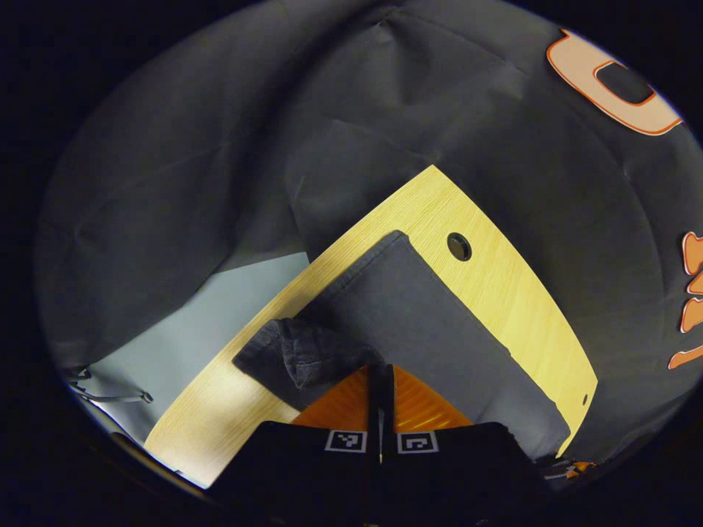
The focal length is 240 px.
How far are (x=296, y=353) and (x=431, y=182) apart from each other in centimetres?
38.8

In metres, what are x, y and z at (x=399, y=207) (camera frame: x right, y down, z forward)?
(0.071, -0.097, 0.339)

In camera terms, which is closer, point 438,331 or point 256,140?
point 438,331

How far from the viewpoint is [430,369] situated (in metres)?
0.24

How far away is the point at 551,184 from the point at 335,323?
45.9cm

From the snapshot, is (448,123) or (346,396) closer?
(346,396)

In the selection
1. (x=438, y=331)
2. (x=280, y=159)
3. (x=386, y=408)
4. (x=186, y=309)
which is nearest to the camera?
(x=386, y=408)

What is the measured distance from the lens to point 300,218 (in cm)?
76.4

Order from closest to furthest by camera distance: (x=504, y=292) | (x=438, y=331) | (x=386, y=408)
(x=386, y=408)
(x=438, y=331)
(x=504, y=292)

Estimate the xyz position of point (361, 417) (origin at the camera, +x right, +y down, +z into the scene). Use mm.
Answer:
(2, 74, 80)

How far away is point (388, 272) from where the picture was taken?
28.1 centimetres

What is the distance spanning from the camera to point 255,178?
553 mm

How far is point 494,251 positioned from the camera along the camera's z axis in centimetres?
39.0

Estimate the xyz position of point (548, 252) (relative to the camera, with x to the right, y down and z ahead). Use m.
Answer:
(0.436, -0.032, 0.386)

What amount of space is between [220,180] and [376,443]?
578 mm

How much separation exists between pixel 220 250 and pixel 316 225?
35.6 cm

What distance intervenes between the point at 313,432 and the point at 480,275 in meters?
0.37

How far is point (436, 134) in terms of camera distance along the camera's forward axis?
0.39 metres

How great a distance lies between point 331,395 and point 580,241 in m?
0.53

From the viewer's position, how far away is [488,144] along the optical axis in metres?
0.34

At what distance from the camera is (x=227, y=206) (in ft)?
1.83

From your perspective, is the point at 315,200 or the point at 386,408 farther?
the point at 315,200

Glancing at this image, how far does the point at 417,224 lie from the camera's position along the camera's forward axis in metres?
0.34
